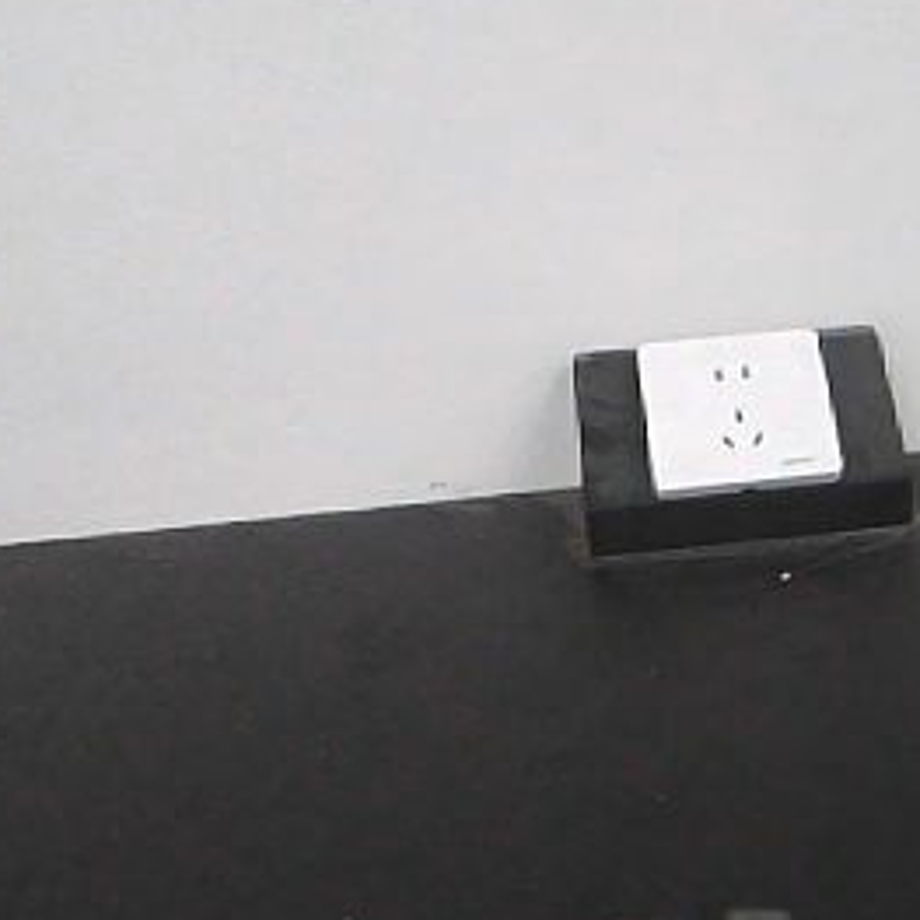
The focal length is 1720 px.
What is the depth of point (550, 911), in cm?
53.5
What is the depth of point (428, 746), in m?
0.63
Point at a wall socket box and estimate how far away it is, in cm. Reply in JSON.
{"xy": [722, 442], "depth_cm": 76.9}
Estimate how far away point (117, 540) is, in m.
0.83
